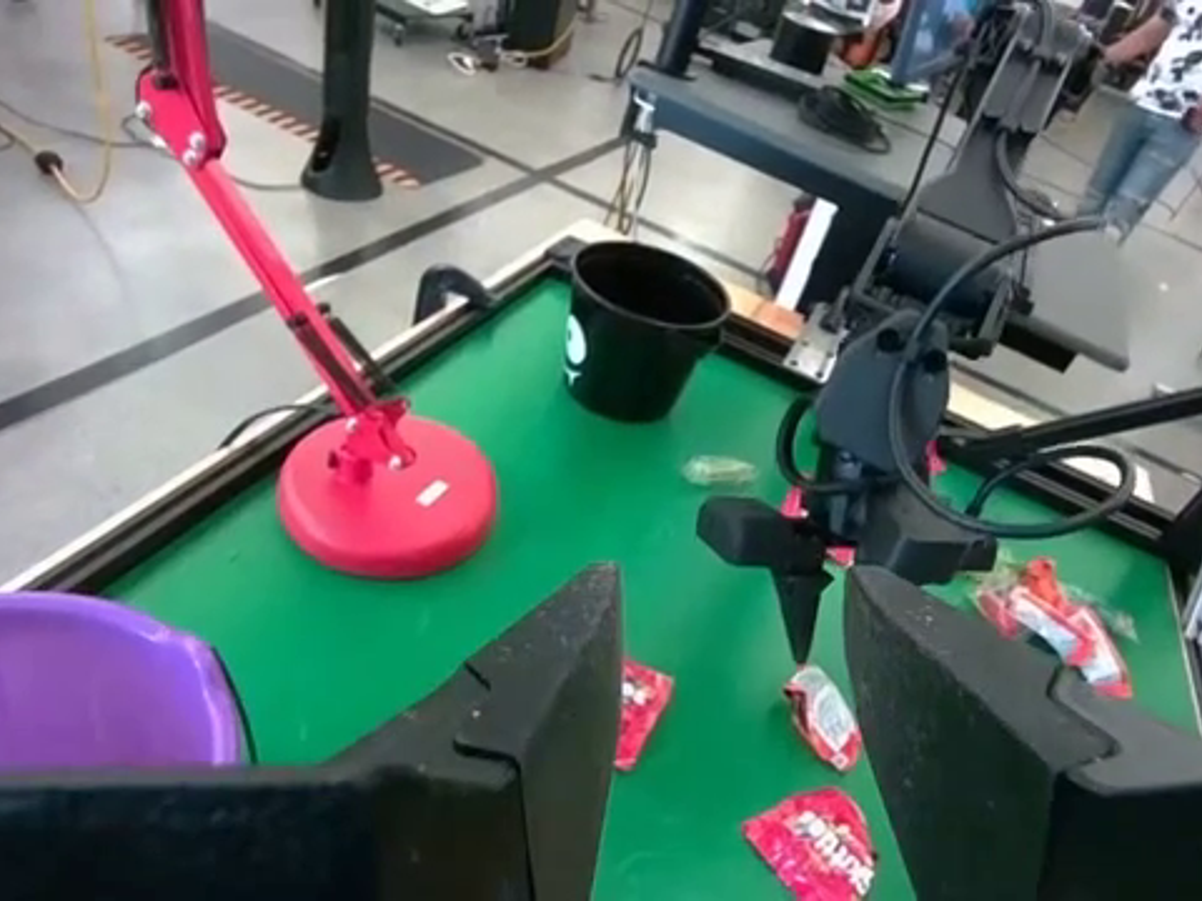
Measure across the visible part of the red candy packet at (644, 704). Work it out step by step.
True span ~ 5.6 cm
Opposite edges: (640, 754), (648, 669)
Apparent span = sqrt((648 - 640)**2 + (754 - 669)**2) = 85 px
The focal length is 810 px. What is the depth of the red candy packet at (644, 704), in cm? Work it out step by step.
Distance from the camera = focal length * true span / apparent span = 810 * 5.6 / 85 = 53.4 cm
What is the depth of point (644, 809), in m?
0.464
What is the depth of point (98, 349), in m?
1.831
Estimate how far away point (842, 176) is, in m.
1.079
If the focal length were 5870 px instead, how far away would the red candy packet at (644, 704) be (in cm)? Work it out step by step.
Distance from the camera = focal length * true span / apparent span = 5870 * 5.6 / 85 = 386.7 cm
